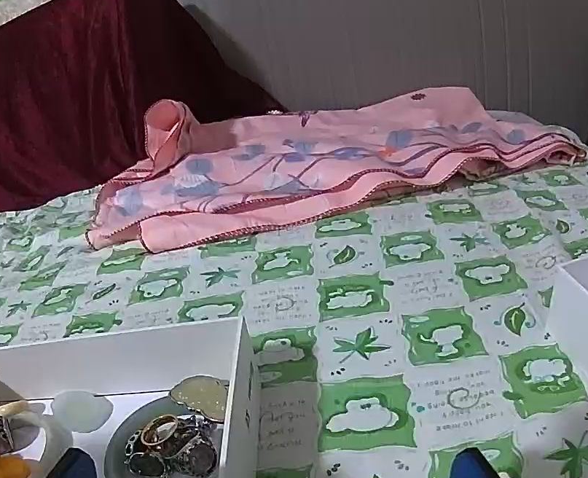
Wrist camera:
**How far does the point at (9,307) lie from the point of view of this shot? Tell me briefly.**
In this image, the depth of the point at (9,307) is roughly 13.6 in.

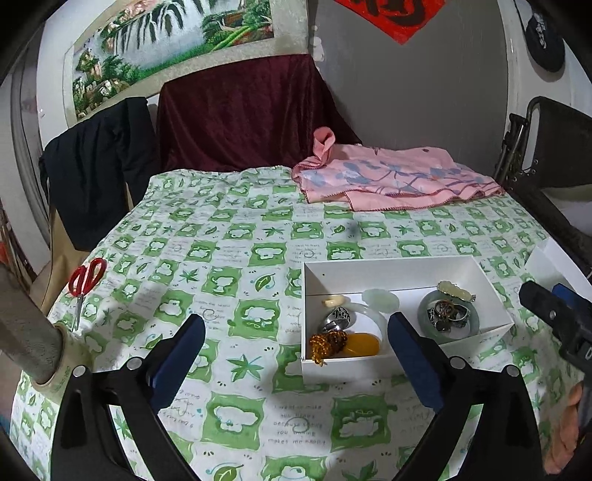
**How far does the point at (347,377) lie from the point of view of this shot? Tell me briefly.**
In this image, the depth of the point at (347,377) is roughly 5.7 in.

